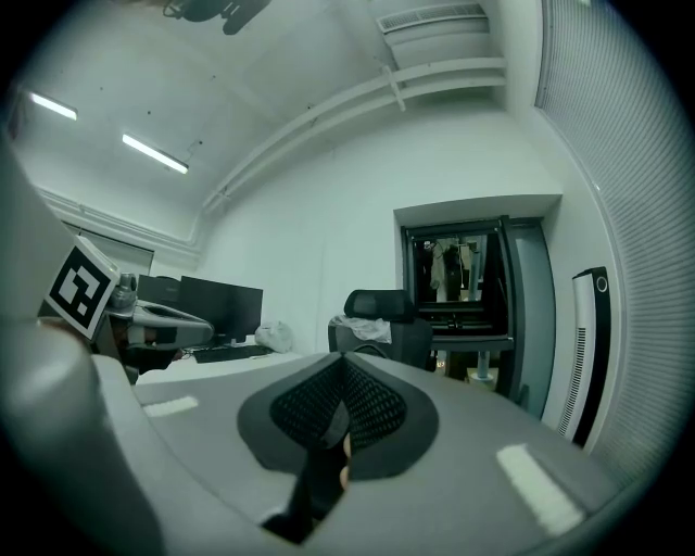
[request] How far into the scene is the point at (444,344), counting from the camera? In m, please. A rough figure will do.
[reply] 0.93 m from the camera.
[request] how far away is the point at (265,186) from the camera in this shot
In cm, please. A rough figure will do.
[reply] Close to 205 cm.
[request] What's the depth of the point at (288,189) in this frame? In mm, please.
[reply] It's roughly 1718 mm from the lens.
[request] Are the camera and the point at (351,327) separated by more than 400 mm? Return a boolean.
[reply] true
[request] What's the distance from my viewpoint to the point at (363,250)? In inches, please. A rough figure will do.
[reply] 42 in, roughly.
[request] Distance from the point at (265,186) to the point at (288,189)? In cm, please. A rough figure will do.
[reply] Estimated: 65 cm.
